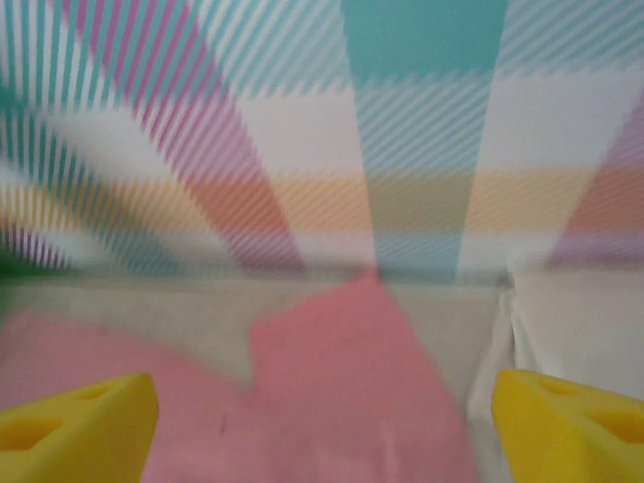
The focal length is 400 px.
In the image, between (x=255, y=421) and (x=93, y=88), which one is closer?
(x=93, y=88)

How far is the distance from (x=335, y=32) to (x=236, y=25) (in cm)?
6.0

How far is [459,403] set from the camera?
0.376 meters

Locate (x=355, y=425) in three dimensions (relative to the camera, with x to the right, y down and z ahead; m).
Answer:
(0.037, 0.177, 0.383)

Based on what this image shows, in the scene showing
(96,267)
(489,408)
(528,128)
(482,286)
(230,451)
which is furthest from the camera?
(96,267)

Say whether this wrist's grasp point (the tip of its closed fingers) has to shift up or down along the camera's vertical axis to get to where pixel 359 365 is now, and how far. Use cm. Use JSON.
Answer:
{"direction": "down", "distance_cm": 9.3}

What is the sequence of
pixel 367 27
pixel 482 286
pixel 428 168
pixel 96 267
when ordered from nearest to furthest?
1. pixel 367 27
2. pixel 428 168
3. pixel 482 286
4. pixel 96 267

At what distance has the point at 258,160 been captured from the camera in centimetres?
33.6

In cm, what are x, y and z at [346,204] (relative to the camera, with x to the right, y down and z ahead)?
(2.8, -3.6, 37.2)

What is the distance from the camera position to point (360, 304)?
1.472 feet

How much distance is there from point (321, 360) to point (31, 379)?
0.357m

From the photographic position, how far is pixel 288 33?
23.8 cm

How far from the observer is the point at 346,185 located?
35.0cm

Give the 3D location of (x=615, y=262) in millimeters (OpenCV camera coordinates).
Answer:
(298, 19, 391)

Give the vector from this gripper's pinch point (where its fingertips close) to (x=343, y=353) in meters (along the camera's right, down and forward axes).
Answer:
(0.027, 0.083, 0.329)

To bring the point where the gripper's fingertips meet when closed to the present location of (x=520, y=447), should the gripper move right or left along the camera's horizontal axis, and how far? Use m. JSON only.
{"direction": "right", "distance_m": 0.041}

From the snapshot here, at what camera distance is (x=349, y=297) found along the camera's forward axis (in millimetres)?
456

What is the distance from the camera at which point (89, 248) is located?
519 mm

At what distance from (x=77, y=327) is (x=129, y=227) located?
0.158m

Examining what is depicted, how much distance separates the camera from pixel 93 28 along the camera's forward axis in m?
0.251

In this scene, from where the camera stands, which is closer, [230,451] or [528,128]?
[528,128]

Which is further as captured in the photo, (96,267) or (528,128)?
(96,267)

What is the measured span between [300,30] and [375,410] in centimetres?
33.5

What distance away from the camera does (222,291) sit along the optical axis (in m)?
0.491

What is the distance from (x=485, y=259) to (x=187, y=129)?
32.1 centimetres

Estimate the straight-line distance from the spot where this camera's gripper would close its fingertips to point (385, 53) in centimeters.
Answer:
21.5

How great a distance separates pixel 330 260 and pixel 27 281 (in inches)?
17.45
